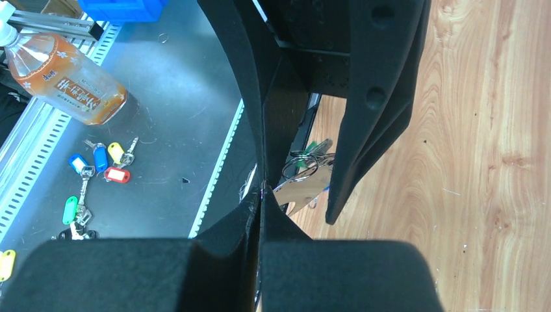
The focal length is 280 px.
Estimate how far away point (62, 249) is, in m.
0.033
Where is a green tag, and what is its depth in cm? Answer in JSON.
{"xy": [71, 204], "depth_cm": 47.9}
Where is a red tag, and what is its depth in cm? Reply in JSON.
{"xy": [117, 175], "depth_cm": 48.0}
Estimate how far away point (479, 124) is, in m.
0.405
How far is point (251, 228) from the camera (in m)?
0.090
